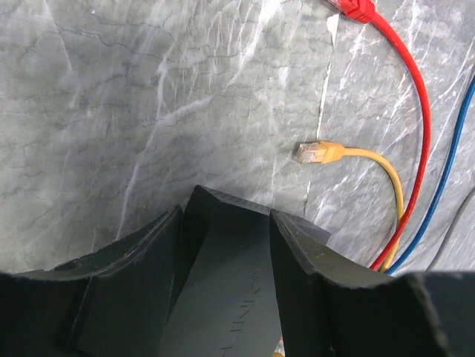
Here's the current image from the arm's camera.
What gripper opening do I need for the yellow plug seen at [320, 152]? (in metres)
~0.014 metres

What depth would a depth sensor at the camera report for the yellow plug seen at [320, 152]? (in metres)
~0.186 metres

